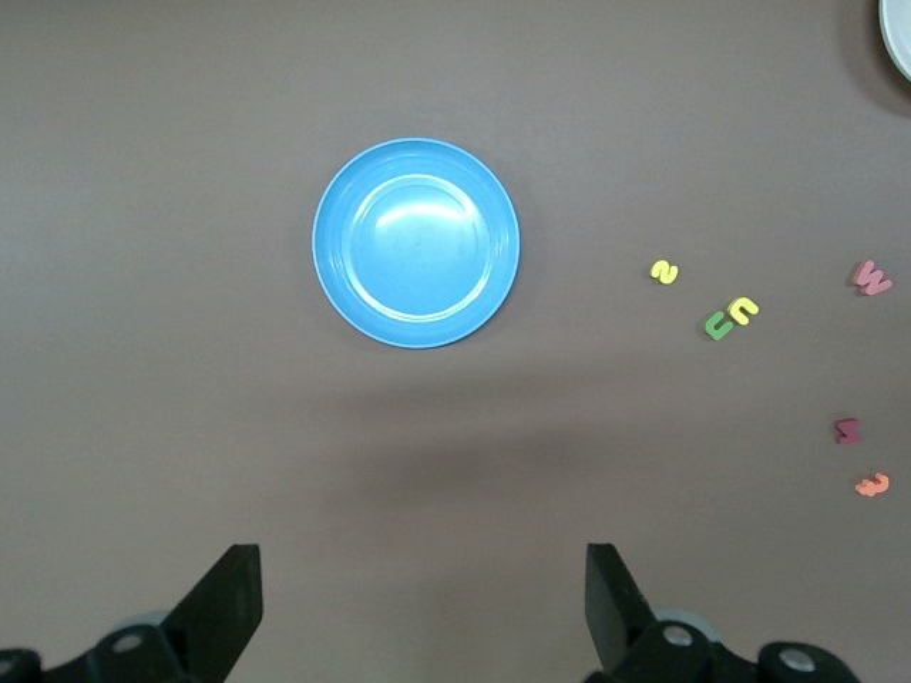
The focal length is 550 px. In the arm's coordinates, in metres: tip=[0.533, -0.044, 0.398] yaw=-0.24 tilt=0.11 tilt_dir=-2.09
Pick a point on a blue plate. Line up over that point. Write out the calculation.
Blue plate: at (416, 226)
Spot straight below the gripper: (460, 336)
Error right in the image ≈ -0.043 m
Error up in the image ≈ 0.107 m
Image right, in the arm's axes = (cos(yaw), sin(yaw)) = (cos(-0.24), sin(-0.24)) = (0.971, -0.238)
Image up, in the arm's axes = (-sin(yaw), cos(yaw)) = (0.238, 0.971)
Move = error right × image right + error up × image up = -0.043 × (0.971, -0.238) + 0.107 × (0.238, 0.971) = (-0.016, 0.114) m
Goal = tip + move = (0.533, -0.044) + (-0.016, 0.114) = (0.517, 0.070) m
Distance to move = √((-0.016)² + 0.114²) = 0.115 m
Lined up before the move (within 0.02 m)? 0.115 ≥ 0.02, so no
